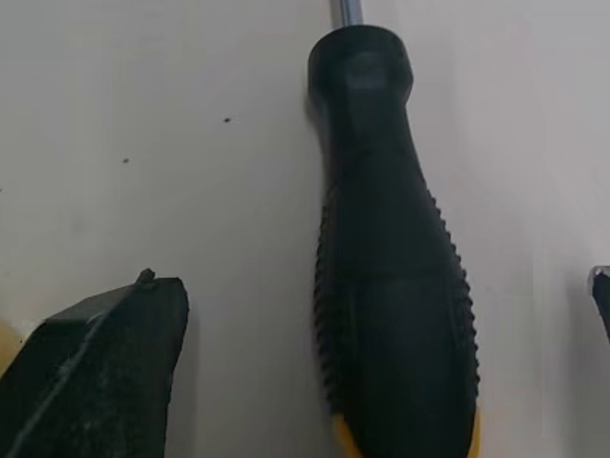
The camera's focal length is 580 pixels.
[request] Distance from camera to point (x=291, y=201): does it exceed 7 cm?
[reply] yes
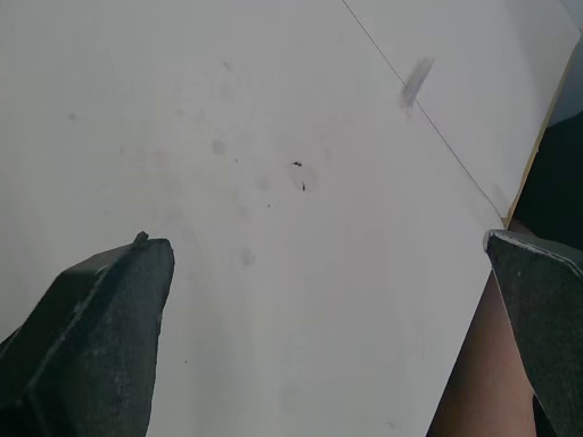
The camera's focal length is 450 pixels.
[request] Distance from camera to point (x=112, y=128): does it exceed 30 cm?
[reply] no
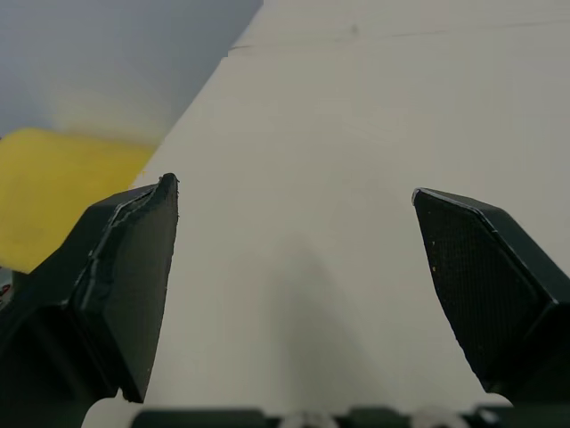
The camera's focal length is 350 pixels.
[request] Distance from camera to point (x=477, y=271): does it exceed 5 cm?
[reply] yes
